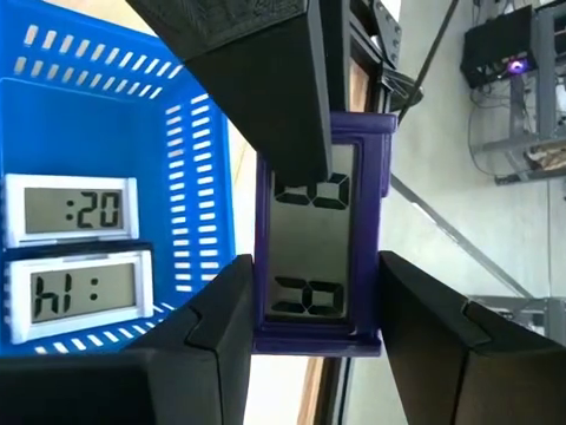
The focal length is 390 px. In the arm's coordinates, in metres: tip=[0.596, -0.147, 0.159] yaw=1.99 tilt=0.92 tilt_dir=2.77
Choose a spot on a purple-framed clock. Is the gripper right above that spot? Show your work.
Purple-framed clock: pixel (317, 255)
Where the gripper would land: (326, 277)
Gap right in the image ≈ -0.012 m
Gap up in the image ≈ 0.004 m
Image right, in the arm's axes = (cos(yaw), sin(yaw)) = (cos(1.99), sin(1.99)) = (-0.407, 0.913)
Image up, in the arm's axes = (-sin(yaw), cos(yaw)) = (-0.913, -0.407)
Move = gap right × image right + gap up × image up = -0.012 × (-0.407, 0.913) + 0.004 × (-0.913, -0.407) = (0.001, -0.013) m
Target = tip + move = (0.596, -0.147) + (0.001, -0.013) = (0.597, -0.160) m
Length of the move = √(0.001² + (-0.013)²) = 0.013 m
Lined up (within 0.02 m)? 0.013 < 0.02, so yes
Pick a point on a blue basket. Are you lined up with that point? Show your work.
Blue basket: pixel (100, 132)
Where the gripper would land: (326, 277)
Gap right in the image ≈ -0.024 m
Gap up in the image ≈ 0.088 m
Image right, in the arm's axes = (cos(yaw), sin(yaw)) = (cos(1.99), sin(1.99)) = (-0.407, 0.913)
Image up, in the arm's axes = (-sin(yaw), cos(yaw)) = (-0.913, -0.407)
Move = gap right × image right + gap up × image up = -0.024 × (-0.407, 0.913) + 0.088 × (-0.913, -0.407) = (-0.071, -0.058) m
Target = tip + move = (0.596, -0.147) + (-0.071, -0.058) = (0.525, -0.205) m
Length of the move = √((-0.071)² + (-0.058)²) = 0.092 m
Lined up (within 0.02 m)? 0.092 ≥ 0.02, so no
